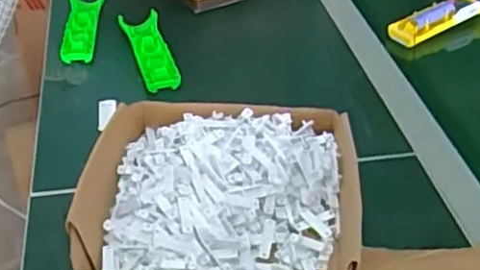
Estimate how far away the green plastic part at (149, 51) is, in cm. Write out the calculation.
Edge pixels: (149, 11), (178, 88)
Real size ≈ 10.8 cm
Size in pixels = √((178 − 149)² + (88 − 11)²) = 82 px
Focal length ≈ 650 px
Depth = focal length × real size / size in pixels = 650 × 10.8 / 82 = 85.6 cm
